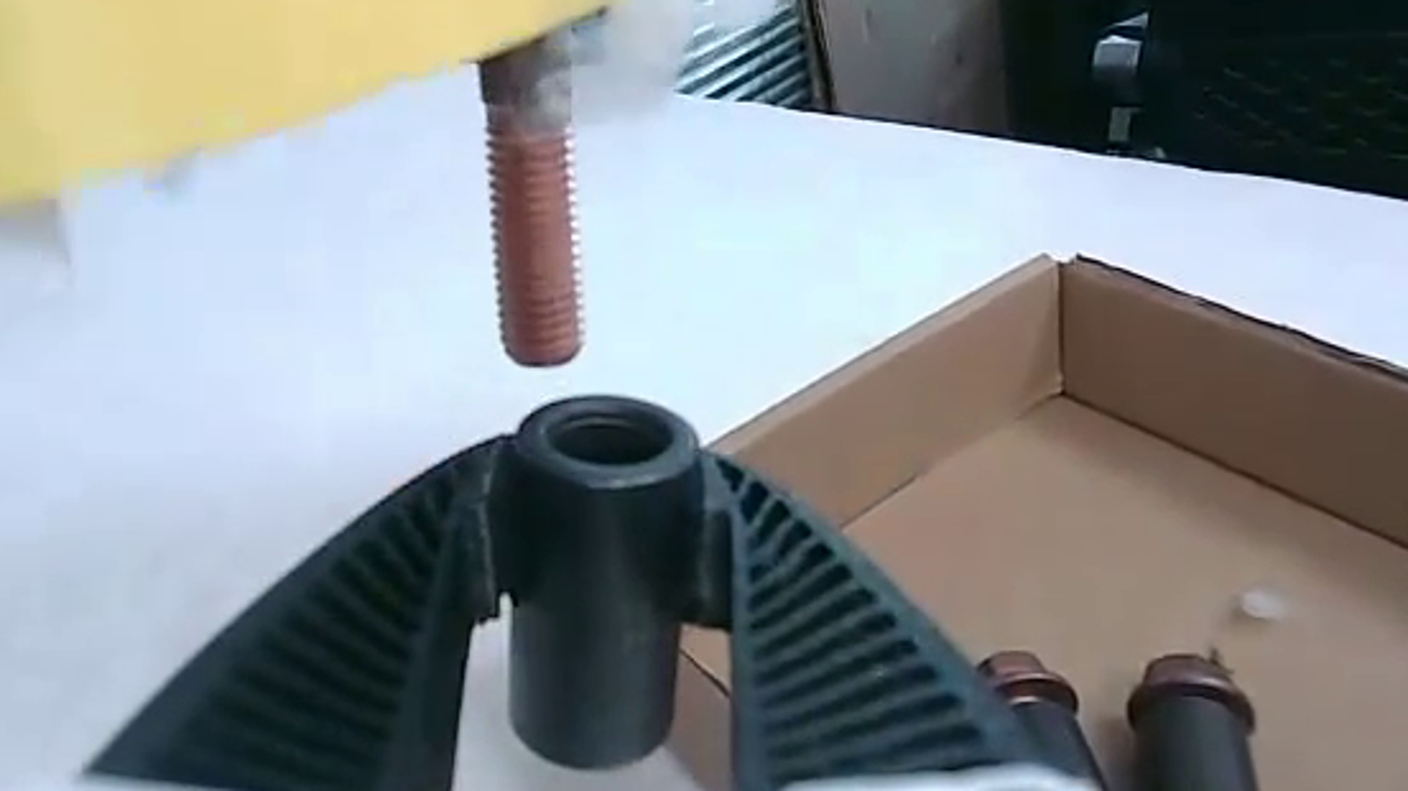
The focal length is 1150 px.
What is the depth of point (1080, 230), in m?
0.43
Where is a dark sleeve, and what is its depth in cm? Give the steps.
Position in the image: (603, 575)
Endpoints: (596, 395), (632, 761)
Apparent size = √((632 - 596)² + (761 - 395)²) = 368 px
True size ≈ 4.2 cm
Depth = focal length · true size / apparent size = 1150 · 4.2 / 368 = 13.1 cm
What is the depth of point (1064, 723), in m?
0.23
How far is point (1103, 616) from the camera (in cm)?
27.1
